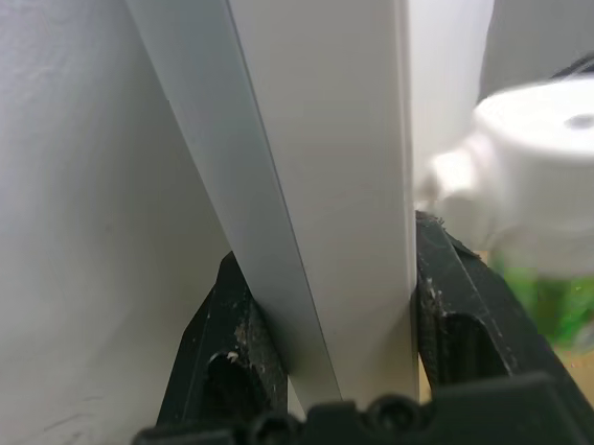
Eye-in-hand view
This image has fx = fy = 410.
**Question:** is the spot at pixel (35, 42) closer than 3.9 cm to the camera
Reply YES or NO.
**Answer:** NO.

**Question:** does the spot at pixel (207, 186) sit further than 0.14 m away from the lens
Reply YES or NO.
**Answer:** NO.

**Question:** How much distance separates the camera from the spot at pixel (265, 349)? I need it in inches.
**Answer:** The camera is separated from the spot at pixel (265, 349) by 2.9 in.

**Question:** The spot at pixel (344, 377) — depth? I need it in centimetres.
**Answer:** The spot at pixel (344, 377) is at a depth of 8.0 cm.

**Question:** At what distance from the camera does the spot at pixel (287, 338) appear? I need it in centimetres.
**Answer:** In camera coordinates, the spot at pixel (287, 338) has a depth of 7.6 cm.

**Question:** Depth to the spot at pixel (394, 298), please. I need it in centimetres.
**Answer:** Seen from the camera, the spot at pixel (394, 298) lies at a depth of 6.8 cm.

